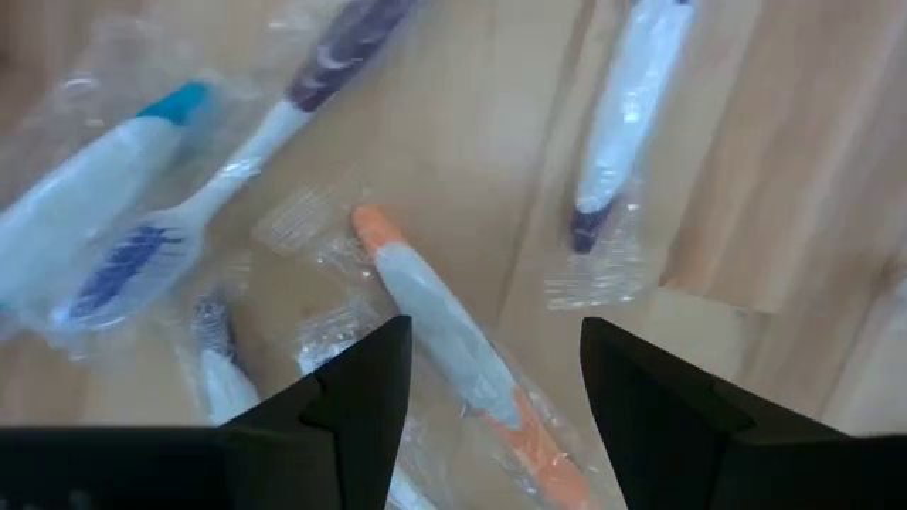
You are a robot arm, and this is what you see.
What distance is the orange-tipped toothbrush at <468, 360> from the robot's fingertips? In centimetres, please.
1.8
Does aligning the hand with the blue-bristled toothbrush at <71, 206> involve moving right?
no
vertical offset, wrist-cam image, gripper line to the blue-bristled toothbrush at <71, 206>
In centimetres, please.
up 3.2
